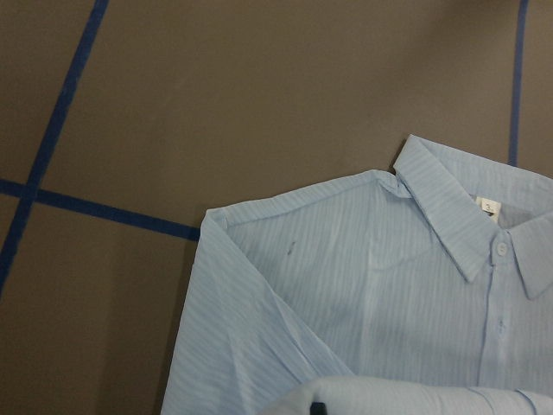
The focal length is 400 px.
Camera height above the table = 31.0 cm
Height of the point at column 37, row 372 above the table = 0.0 cm
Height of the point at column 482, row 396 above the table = 6.3 cm
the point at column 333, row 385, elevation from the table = 9.5 cm
